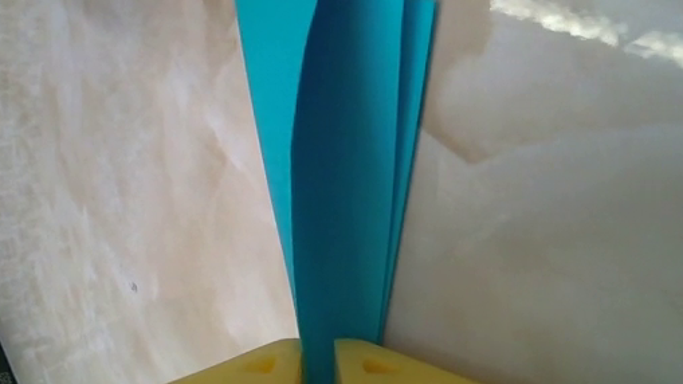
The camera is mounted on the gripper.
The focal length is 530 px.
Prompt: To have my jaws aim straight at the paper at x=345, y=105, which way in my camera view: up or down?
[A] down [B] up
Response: B

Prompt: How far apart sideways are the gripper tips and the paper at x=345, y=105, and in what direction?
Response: 4 mm to the right

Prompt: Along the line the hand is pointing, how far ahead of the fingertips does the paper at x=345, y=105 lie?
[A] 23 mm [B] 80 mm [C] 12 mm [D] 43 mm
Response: C

